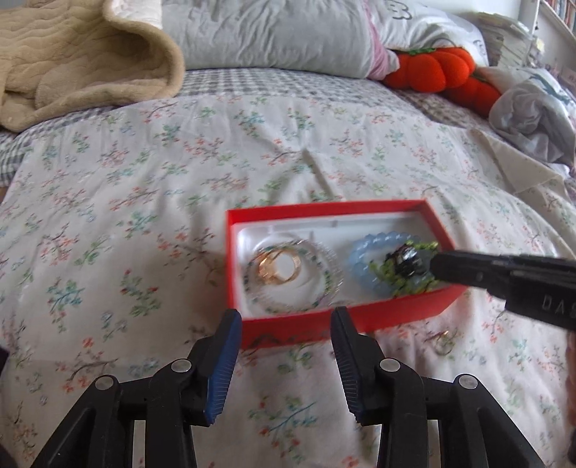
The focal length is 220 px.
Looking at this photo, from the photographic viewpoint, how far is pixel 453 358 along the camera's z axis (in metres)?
0.177

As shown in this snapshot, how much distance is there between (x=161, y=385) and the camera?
0.063 meters

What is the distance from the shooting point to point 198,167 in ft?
1.119

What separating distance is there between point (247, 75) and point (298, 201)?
432 mm

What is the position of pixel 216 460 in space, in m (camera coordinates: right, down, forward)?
(-0.048, 0.143, 0.125)

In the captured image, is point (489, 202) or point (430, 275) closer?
point (430, 275)

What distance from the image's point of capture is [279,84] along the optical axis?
0.487 m

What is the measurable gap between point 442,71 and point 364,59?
0.868 ft

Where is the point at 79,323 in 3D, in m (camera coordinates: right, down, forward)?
(-0.178, 0.069, 0.165)

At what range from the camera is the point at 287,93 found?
0.431 m

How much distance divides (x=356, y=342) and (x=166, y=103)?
0.437 meters

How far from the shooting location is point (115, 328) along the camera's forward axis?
0.171m

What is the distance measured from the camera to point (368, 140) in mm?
413

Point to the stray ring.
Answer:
(444, 342)

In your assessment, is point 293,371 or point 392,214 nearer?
point 293,371

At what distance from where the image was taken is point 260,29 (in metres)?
0.501

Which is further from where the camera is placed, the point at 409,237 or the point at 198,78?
the point at 198,78

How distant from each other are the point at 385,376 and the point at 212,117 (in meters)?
0.415
